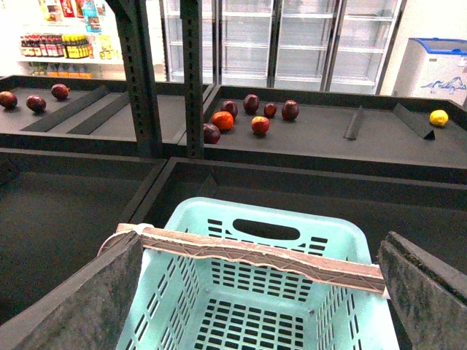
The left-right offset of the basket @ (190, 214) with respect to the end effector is 7.4 cm to the left.
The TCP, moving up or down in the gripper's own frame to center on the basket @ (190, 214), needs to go 20.7 cm down.
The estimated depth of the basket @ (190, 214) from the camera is 45.5 cm.
